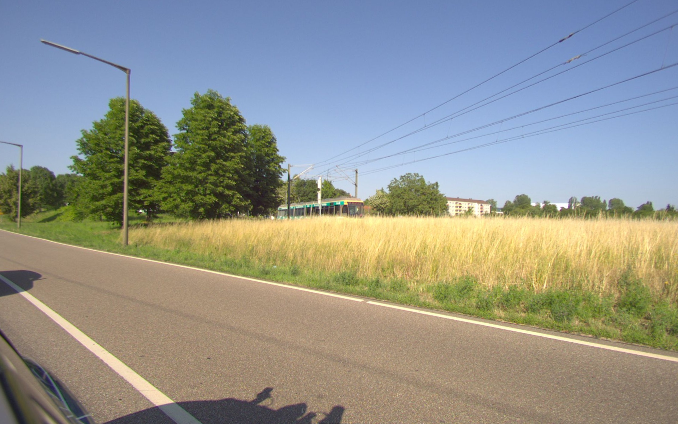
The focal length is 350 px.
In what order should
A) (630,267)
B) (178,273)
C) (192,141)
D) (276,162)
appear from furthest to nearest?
(276,162) > (192,141) > (178,273) > (630,267)

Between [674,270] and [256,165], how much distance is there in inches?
1240

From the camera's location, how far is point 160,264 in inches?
452

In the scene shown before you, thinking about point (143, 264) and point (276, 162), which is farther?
point (276, 162)

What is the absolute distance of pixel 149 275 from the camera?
9.28 m

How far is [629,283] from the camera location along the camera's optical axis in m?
5.45

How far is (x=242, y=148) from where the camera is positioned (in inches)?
1090

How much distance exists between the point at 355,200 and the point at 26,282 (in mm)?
30554

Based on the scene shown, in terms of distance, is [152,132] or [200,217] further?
[152,132]

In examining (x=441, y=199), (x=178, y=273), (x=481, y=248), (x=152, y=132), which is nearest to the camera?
(x=481, y=248)

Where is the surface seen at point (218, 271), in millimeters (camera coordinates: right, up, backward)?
(-3228, -1646, -9858)

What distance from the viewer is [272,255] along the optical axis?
11273mm

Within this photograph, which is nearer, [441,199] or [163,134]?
[163,134]

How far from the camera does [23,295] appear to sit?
6914mm

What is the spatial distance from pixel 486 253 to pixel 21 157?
47105 millimetres

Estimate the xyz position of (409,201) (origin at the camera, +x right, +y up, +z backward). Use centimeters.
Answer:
(1641, 184, -7660)

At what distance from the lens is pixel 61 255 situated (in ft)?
48.4

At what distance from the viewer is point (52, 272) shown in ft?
32.6

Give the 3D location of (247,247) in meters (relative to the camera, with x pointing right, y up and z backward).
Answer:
(-3.08, -1.26, -12.58)

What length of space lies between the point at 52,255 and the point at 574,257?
18.5 m

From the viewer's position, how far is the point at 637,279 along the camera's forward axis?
5441 mm

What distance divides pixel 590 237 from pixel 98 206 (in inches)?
1192

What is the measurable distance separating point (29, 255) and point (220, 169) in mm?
12769
